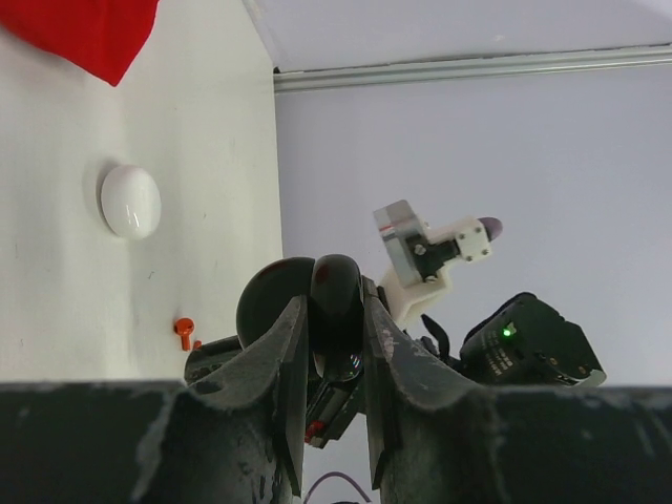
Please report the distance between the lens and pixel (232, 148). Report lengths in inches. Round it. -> 21in.
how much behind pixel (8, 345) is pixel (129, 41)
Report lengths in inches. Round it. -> 2in.
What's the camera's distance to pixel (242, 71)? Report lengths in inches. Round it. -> 23in.
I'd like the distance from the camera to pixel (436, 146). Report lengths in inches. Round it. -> 34in.
